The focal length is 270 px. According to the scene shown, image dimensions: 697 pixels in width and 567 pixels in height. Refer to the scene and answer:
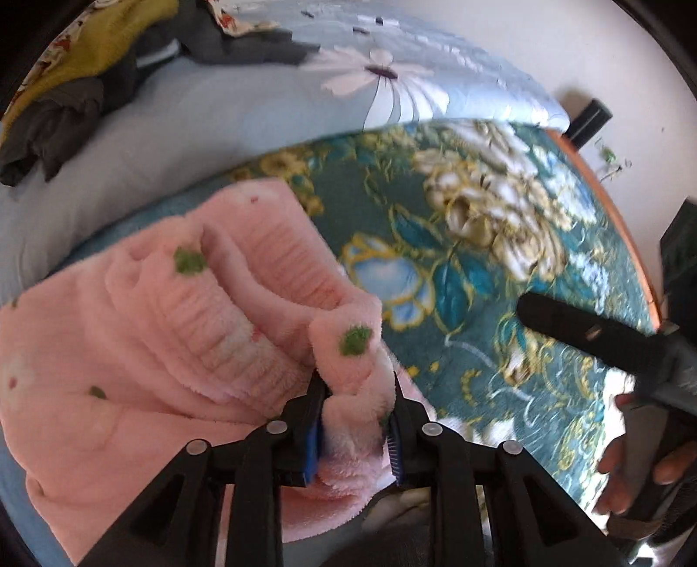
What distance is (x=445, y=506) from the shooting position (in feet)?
0.151

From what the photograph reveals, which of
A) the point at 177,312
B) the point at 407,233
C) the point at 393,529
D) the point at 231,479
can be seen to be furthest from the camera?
the point at 407,233

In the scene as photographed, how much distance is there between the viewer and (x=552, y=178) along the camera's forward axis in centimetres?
35.8

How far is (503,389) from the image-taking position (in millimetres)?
202

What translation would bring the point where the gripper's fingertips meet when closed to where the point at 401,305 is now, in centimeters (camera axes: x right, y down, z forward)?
(4.1, -3.4, 8.0)

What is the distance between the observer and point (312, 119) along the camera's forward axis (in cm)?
22.7

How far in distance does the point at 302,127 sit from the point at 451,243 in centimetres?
19.1

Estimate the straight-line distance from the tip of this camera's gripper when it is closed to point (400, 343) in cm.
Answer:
7.9

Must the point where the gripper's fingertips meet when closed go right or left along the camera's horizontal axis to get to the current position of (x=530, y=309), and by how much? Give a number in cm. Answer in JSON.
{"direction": "right", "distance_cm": 7.7}

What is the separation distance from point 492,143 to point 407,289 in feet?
1.114

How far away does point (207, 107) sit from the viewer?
0.187 metres

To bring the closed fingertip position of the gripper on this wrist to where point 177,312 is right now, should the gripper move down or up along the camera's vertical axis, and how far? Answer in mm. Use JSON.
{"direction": "up", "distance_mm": 31}

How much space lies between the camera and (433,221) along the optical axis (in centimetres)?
24.6

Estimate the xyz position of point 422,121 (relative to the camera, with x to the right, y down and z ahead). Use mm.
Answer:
(99, -253, 301)

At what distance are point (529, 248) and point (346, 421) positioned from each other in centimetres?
30.3

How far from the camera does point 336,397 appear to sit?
0.310 ft

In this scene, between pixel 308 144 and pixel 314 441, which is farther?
pixel 308 144

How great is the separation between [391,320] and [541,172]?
0.430 metres

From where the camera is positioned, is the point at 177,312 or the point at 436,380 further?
the point at 436,380

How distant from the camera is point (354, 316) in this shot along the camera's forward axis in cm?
11.6

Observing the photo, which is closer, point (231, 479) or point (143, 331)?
point (231, 479)

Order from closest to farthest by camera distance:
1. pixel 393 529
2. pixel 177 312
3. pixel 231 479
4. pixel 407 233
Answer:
pixel 231 479
pixel 177 312
pixel 393 529
pixel 407 233

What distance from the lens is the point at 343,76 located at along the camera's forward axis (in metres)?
0.233

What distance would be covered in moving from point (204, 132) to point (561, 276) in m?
0.438

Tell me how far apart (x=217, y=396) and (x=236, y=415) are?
14 mm

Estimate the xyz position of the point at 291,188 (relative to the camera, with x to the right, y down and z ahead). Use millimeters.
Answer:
(-54, -106, 226)

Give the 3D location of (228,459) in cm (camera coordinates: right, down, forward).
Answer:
(-3.6, 4.6, 6.5)
